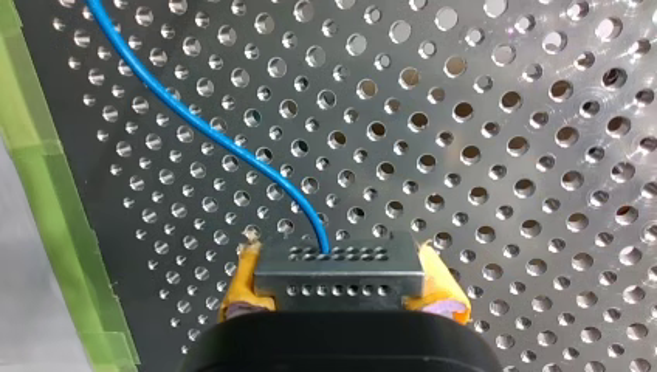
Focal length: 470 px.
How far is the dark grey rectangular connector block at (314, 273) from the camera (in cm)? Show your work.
Actual size ≈ 3.9 cm
Opposite edges: (254, 275), (421, 270)
Apparent size = √((421 - 254)² + (275 - 270)²) = 167 px
Depth = focal length × actual size / apparent size = 470 × 3.9 / 167 = 11.0 cm
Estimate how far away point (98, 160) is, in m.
0.267
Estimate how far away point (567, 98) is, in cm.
19.8
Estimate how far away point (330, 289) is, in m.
0.110
